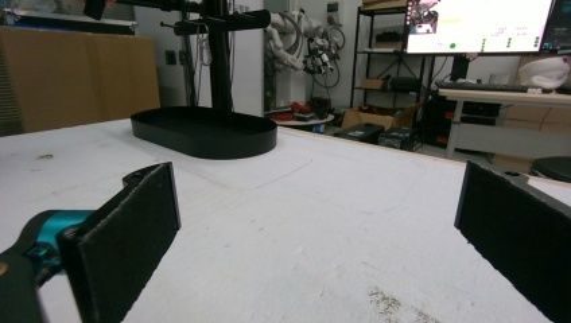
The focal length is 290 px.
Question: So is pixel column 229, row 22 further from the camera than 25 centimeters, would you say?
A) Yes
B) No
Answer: A

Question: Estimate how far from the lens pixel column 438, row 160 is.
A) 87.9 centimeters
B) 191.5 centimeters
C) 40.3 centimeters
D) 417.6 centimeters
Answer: C

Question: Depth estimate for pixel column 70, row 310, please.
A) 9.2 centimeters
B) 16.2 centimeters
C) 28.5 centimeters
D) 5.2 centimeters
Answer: B

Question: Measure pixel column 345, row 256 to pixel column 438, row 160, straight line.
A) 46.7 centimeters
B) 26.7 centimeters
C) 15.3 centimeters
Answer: B

